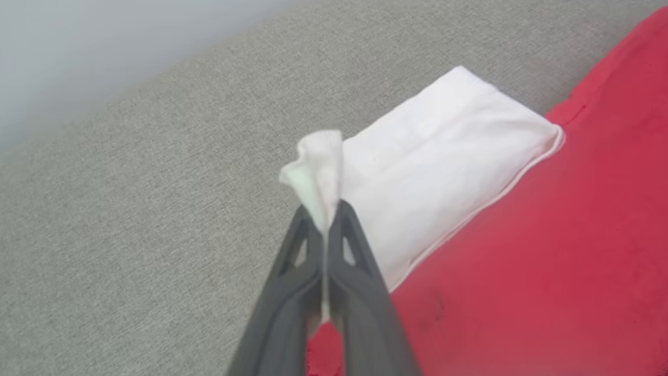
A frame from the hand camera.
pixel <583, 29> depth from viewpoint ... 31.9 centimeters.
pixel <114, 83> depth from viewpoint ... 47.5 centimeters.
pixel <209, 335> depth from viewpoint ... 23.1 centimeters.
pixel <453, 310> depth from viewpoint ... 22.4 centimeters.
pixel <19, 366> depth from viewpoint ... 23.3 centimeters.
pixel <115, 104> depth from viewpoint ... 34.4 centimeters.
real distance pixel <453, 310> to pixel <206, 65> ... 28.3 centimeters.
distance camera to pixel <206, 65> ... 35.4 centimeters.
